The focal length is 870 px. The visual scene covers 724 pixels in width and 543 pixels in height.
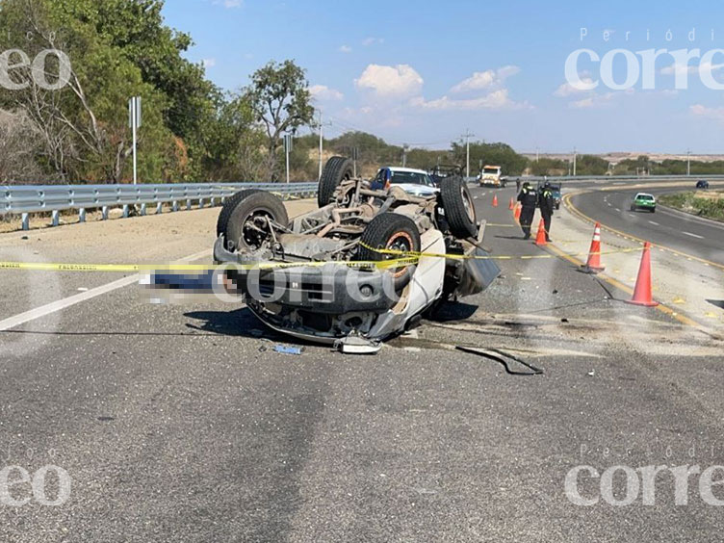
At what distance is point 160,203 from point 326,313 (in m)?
24.8

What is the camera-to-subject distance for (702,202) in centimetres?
6430

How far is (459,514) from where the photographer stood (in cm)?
438

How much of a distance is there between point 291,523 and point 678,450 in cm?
271

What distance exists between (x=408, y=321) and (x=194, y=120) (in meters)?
50.7

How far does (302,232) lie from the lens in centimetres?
928

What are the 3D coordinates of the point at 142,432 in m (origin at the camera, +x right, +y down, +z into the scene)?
(-1.39, 1.02, 5.44)

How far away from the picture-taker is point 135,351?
7800mm

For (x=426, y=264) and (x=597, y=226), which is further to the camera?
(x=597, y=226)

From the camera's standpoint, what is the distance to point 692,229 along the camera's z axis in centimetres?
3822

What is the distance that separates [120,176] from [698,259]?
22.7 metres

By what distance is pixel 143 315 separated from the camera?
970 centimetres

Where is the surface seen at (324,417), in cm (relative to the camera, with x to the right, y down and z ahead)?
(-26, 101, 600)

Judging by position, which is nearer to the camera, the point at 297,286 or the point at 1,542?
the point at 1,542

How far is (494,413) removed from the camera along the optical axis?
20.6ft

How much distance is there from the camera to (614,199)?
240 ft

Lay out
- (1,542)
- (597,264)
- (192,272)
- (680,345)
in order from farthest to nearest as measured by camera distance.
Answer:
1. (597,264)
2. (192,272)
3. (680,345)
4. (1,542)

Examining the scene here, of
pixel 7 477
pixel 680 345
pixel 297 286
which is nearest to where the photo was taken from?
pixel 7 477

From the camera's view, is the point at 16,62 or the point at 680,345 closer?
the point at 680,345

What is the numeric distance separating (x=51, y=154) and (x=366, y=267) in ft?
87.4

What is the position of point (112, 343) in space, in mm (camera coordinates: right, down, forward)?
(-2360, 678, 8112)

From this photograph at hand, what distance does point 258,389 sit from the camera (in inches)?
263

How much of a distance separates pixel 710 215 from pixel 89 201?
39915 mm
